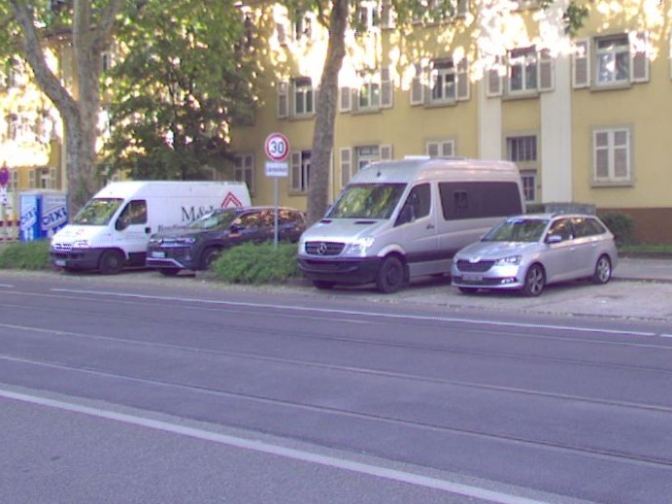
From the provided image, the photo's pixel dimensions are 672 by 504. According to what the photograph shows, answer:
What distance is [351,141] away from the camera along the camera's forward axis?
121ft

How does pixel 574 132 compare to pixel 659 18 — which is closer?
pixel 659 18

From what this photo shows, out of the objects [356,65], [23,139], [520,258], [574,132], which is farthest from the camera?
[23,139]

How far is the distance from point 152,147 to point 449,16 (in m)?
12.6

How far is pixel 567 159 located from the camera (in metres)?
30.5

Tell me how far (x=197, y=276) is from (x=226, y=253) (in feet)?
2.67

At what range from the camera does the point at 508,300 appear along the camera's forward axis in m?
17.2

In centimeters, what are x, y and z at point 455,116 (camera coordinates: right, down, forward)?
(424, -464, 3360)

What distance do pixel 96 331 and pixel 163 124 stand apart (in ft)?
84.3

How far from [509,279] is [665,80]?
1405cm

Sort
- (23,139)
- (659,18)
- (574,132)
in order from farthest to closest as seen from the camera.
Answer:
(23,139), (574,132), (659,18)

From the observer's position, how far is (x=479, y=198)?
67.6ft

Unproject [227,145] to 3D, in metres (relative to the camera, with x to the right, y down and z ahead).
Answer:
(-4.48, -4.41, 40.99)

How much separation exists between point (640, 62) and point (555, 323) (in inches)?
710

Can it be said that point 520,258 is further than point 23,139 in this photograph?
No

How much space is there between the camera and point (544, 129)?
30.9 metres

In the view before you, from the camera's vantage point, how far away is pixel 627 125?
95.4 feet

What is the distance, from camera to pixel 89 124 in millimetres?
28743

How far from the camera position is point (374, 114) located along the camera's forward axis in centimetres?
3605

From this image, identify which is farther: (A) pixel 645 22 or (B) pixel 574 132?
(B) pixel 574 132

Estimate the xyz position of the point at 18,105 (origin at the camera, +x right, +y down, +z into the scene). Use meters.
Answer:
(-16.69, -7.62, 52.54)

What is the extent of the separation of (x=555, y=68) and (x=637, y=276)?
11.9 metres

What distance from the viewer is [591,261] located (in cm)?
1872
